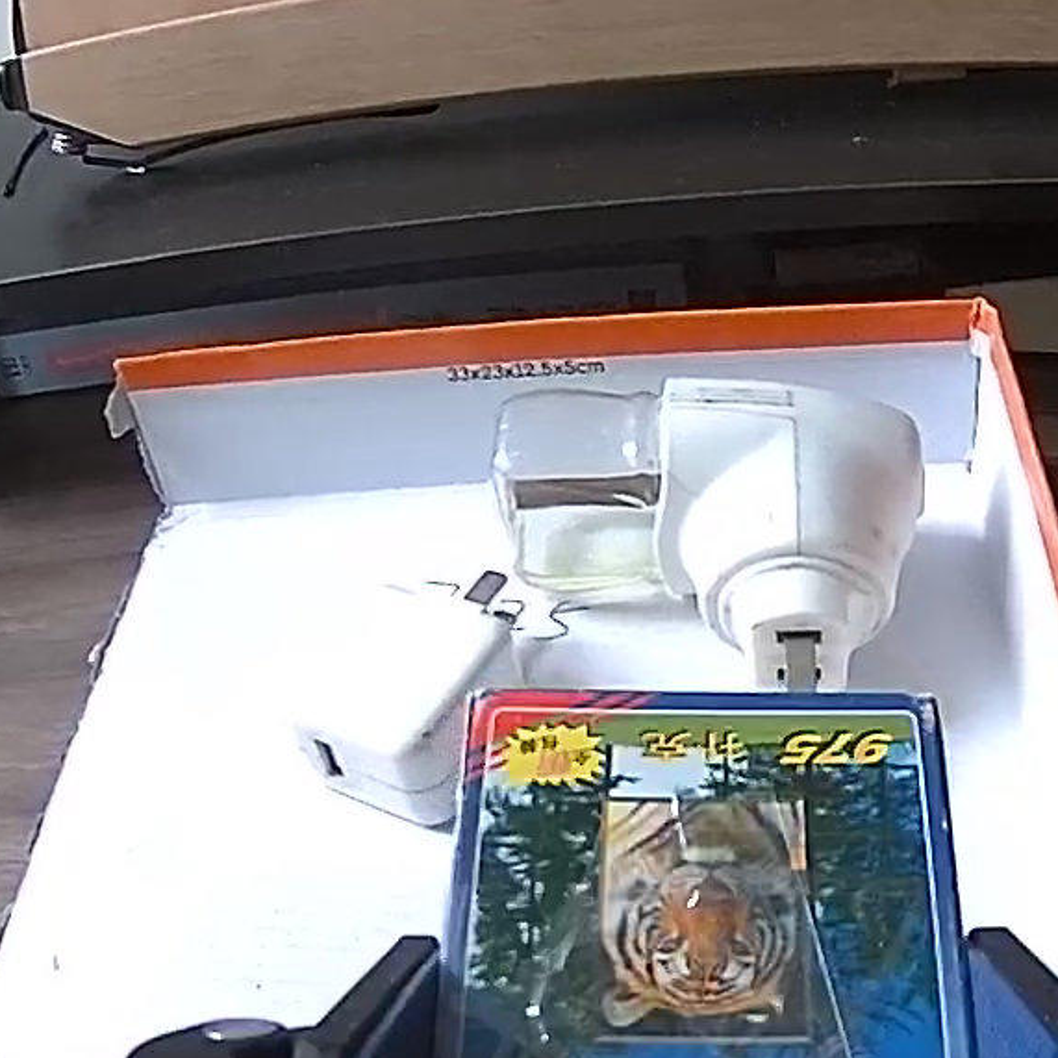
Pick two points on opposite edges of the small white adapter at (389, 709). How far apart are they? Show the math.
True span ≈ 4.8 cm
Edges: (352, 796), (443, 585)
Apparent span = sqrt((443 - 352)^2 + (796 - 585)^2) = 230 px
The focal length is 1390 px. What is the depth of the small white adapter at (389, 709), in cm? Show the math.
Distance = focal length * true span / apparent span = 1390 * 4.8 / 230 = 29.0 cm
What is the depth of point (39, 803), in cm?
29.8
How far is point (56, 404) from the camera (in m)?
0.417
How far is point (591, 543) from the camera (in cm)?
30.6
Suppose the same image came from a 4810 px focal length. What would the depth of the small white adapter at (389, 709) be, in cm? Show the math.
Distance = focal length * true span / apparent span = 4810 * 4.8 / 230 = 100.4 cm
